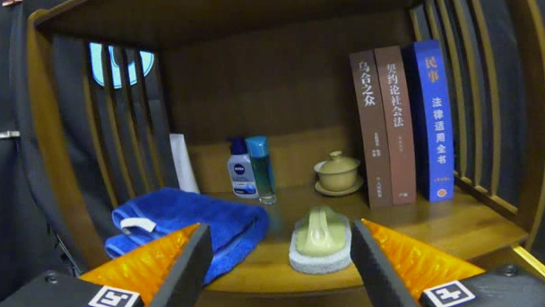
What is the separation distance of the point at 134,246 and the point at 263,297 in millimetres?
174

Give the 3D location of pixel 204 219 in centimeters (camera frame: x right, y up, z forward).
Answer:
(-8.5, -9.8, 35.9)

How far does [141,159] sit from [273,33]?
358mm

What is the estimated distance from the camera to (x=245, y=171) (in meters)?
0.543

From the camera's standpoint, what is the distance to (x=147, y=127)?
19.35 inches

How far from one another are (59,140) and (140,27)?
0.219 m

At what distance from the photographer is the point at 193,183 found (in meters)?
0.537

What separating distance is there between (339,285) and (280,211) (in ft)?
0.732

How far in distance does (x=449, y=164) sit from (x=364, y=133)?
139 millimetres

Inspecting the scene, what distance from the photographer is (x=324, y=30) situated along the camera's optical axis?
1.646ft

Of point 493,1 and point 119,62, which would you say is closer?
point 119,62

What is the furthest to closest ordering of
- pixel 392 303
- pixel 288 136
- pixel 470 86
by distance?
pixel 288 136 > pixel 470 86 > pixel 392 303

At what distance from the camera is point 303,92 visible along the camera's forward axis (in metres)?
0.539

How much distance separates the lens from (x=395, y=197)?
0.410 meters

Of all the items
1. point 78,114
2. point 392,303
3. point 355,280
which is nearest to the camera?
point 392,303

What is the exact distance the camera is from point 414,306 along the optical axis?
0.070m

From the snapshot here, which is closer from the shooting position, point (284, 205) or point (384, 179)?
point (384, 179)

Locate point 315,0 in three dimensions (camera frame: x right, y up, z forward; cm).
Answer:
(6.2, 25.3, 36.9)

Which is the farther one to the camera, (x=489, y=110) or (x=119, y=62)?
(x=119, y=62)

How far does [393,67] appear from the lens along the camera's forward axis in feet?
1.176

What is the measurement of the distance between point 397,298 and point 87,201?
4.170 feet

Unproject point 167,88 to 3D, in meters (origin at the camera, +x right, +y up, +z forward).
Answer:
(-0.220, 0.148, 0.567)

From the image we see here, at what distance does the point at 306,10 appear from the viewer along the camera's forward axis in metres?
0.419
